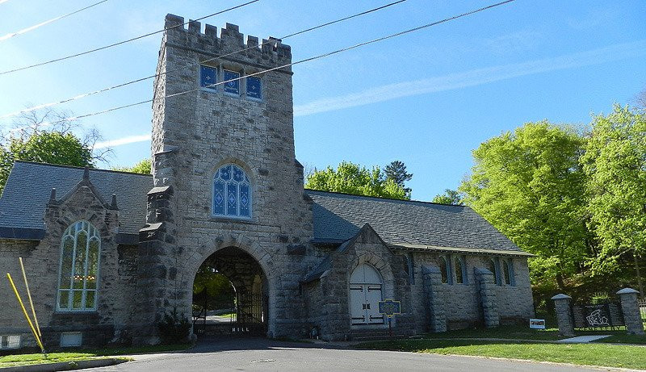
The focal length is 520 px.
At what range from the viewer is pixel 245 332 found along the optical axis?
969 inches

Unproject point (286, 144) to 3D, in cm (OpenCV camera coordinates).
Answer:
(-166, -190, 2375)

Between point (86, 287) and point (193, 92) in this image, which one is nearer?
point (86, 287)

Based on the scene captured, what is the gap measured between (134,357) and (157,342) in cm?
375

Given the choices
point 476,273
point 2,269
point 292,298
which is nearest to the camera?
point 2,269

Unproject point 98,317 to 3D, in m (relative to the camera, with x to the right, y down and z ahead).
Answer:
(-7.94, 4.66, 18.58)

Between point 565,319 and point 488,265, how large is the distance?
28.1ft

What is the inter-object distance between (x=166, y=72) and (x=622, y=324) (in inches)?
811

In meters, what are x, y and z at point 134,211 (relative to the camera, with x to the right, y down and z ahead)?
(-7.66, 1.05, 21.30)

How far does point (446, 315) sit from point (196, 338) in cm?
1231

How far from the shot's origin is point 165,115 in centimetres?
2109

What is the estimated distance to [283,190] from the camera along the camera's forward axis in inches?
906

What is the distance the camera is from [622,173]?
104 ft

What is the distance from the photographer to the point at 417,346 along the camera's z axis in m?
17.0

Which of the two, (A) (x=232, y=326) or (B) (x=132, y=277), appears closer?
(B) (x=132, y=277)

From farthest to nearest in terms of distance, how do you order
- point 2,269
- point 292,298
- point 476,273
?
point 476,273
point 292,298
point 2,269

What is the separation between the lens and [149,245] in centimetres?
1902

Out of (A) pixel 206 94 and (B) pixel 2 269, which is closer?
(B) pixel 2 269

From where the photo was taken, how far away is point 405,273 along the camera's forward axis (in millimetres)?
22156

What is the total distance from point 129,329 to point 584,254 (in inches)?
1157

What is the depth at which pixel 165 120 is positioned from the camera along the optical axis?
829 inches

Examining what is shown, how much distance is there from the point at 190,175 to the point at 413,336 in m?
11.1

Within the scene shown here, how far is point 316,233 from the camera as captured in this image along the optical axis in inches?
936
